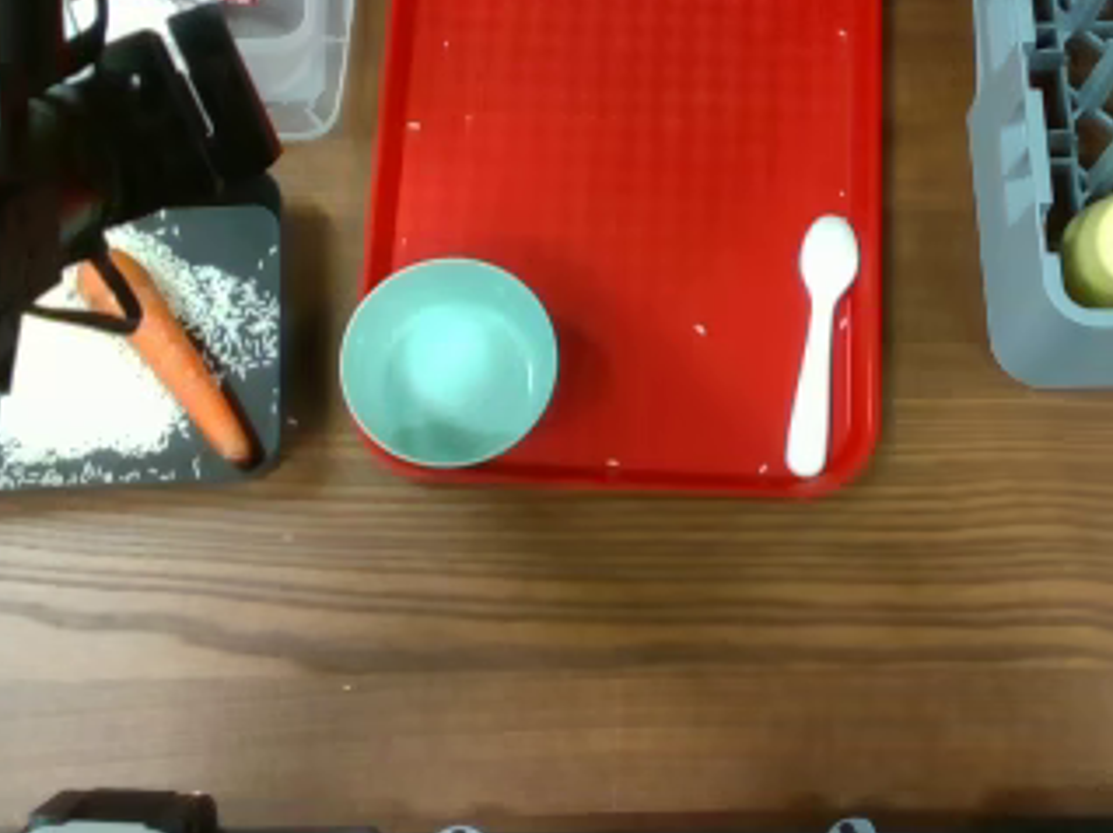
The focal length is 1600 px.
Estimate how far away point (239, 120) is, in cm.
62.9
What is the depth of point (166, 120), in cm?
60.9
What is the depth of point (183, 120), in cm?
60.9
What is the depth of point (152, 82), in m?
0.605
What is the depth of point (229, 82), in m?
0.625
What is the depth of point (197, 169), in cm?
61.4
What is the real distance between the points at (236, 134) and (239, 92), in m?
0.017
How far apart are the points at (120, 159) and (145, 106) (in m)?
0.029
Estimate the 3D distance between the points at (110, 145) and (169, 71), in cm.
4.1
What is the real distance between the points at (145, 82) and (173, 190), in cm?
4.2
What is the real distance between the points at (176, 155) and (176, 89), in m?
0.026
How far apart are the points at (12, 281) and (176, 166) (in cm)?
16.1
